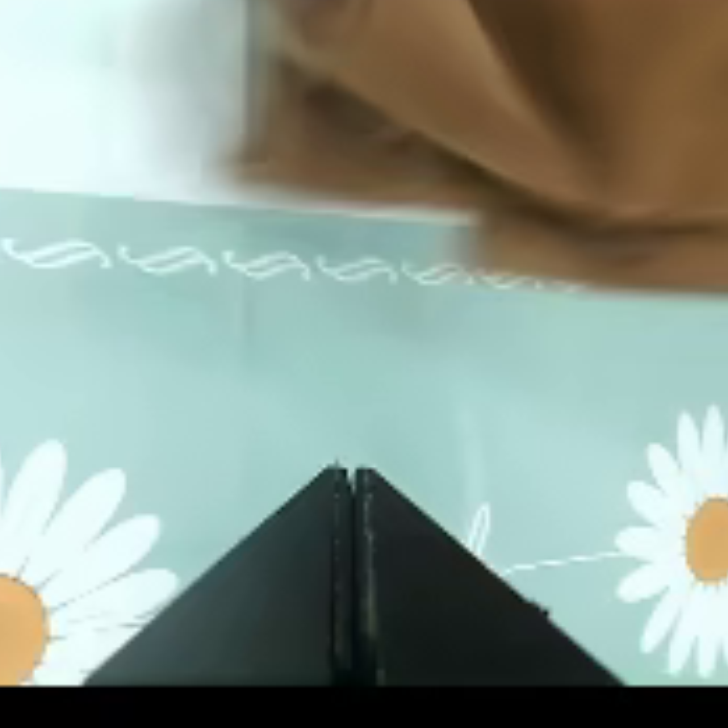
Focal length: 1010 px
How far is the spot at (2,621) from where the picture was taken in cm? Roughly 29.9 cm.
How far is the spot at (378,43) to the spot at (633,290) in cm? Roughly 15.5 cm.
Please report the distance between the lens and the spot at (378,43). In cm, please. Roughly 36.2 cm.
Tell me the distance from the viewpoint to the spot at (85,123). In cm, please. Roughly 31.1 cm.
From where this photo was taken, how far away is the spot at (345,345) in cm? Roughly 35.8 cm.
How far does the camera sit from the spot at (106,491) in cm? Roughly 31.5 cm.
